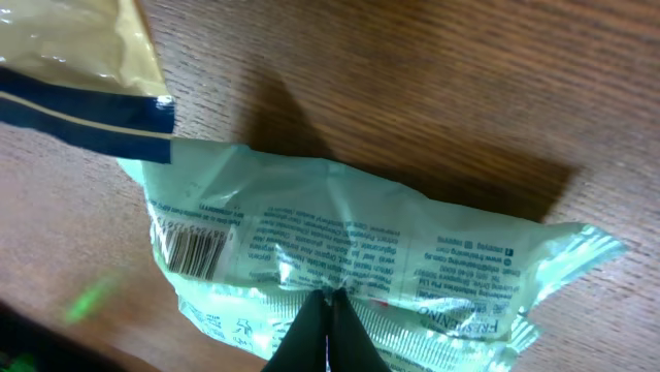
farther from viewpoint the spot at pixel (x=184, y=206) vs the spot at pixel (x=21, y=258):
spot at pixel (x=21, y=258)
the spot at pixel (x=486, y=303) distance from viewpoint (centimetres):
8.5
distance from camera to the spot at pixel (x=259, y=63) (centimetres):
9.6
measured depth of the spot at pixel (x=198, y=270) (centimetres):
9.4
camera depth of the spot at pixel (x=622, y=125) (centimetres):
7.6
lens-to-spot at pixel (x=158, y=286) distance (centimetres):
17.2
